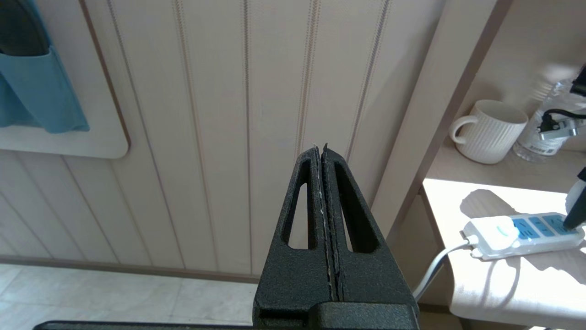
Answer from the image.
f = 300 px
[INFO] range the white mug at pixel [492, 133] to the spot at pixel [311, 18]: 37.3 cm
[INFO] range to the white mug at pixel [492, 133]: 51.6 cm
[INFO] the spot at pixel [284, 107] depth estimate: 63.2 cm
